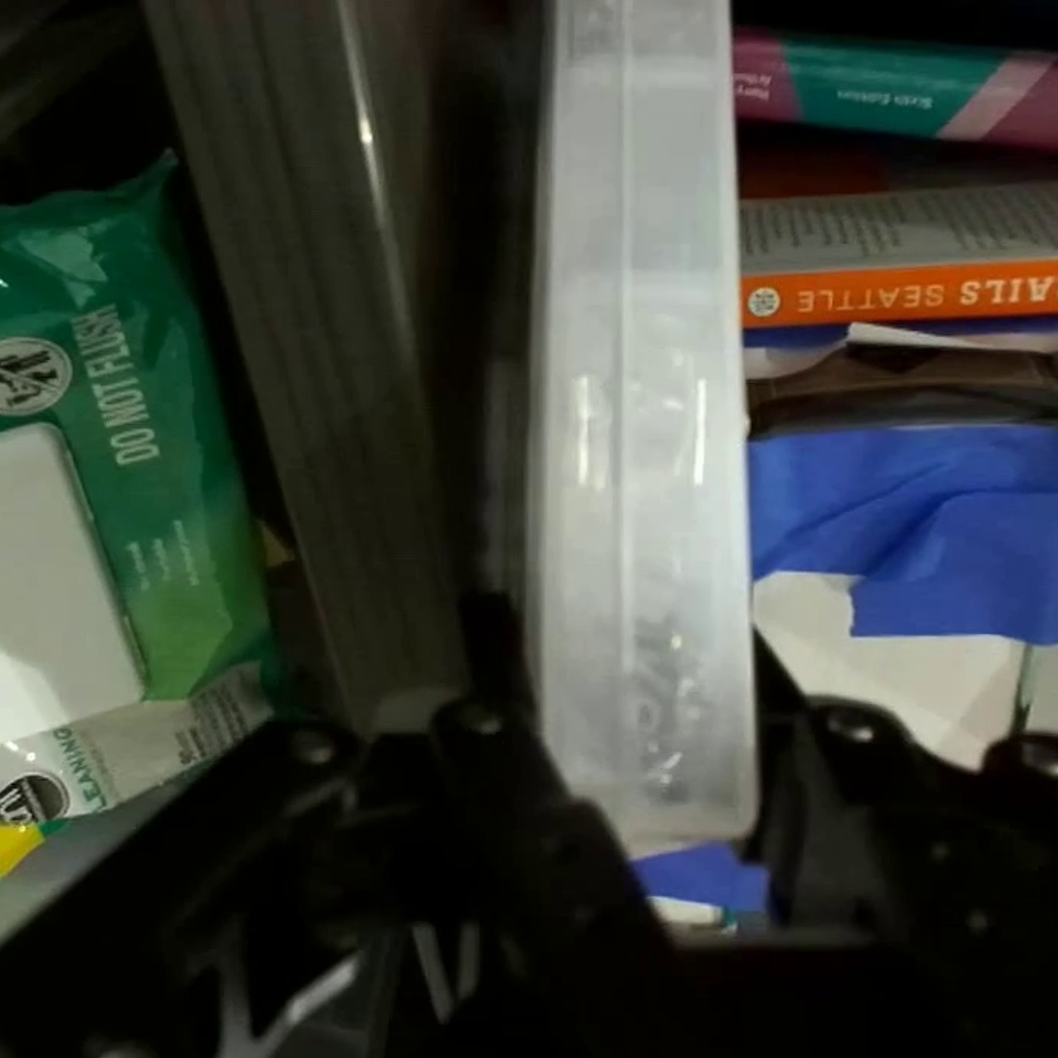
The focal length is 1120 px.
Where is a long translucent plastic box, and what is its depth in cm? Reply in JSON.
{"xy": [641, 426], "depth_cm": 14.3}
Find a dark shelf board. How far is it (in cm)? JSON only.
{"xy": [330, 349], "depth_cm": 16.2}
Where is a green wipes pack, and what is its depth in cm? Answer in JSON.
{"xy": [8, 519], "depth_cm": 34.1}
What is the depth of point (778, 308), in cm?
29.0
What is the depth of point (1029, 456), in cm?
26.6
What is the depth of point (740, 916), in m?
0.382
